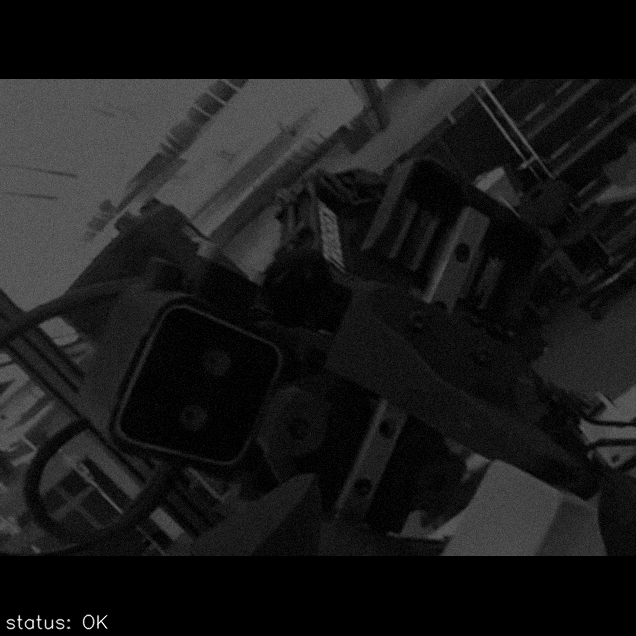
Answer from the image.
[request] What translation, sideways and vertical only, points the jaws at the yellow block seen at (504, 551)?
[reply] right 10 millimetres, down 11 millimetres
